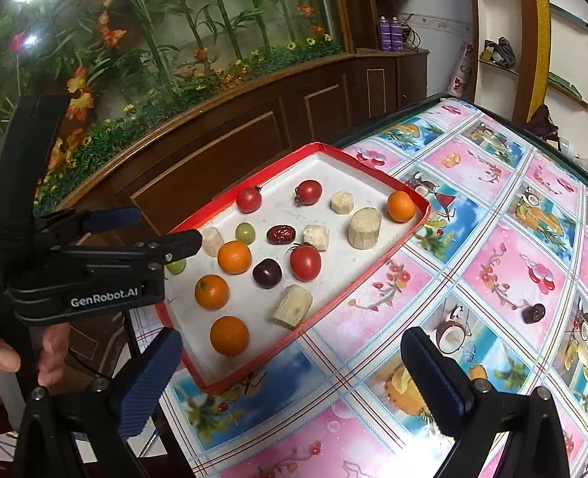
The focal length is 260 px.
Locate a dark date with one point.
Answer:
(533, 312)

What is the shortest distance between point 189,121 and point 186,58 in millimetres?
266

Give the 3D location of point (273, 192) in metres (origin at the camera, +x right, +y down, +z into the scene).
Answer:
(-0.028, -0.064, 0.350)

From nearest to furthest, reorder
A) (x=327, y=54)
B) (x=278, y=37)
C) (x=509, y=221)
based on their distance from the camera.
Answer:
(x=509, y=221), (x=278, y=37), (x=327, y=54)

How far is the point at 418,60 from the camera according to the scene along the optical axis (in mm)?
1142

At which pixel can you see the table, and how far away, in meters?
(503,231), 0.243 meters

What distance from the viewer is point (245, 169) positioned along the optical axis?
107.4cm

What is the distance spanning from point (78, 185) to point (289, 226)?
0.837 m

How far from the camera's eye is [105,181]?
69.9cm

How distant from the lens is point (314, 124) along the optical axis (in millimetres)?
1185

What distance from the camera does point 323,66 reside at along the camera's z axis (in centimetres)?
100.5

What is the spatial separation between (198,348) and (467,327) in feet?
0.841

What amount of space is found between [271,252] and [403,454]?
0.783 ft

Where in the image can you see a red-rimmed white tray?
(360, 273)

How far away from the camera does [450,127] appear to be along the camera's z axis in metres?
0.401

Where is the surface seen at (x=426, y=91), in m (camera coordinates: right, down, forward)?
(0.873, -0.994, 1.354)

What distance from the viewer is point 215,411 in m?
0.178

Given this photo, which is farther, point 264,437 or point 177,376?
point 177,376

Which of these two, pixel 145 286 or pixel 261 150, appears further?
pixel 261 150

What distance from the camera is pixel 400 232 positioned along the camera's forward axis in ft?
0.885
